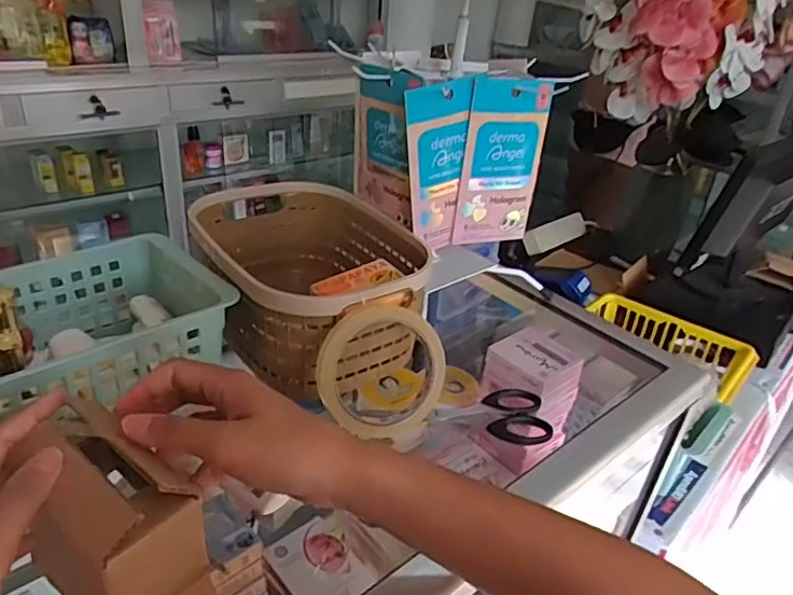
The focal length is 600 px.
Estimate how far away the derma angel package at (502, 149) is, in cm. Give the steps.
Edge pixels: (515, 77), (491, 242)
Physical size ≈ 14.7 cm
Apparent size = √((515 - 491)² + (242 - 77)²) = 167 px
Distance = focal length · physical size / apparent size = 600 · 14.7 / 167 = 52.8 cm
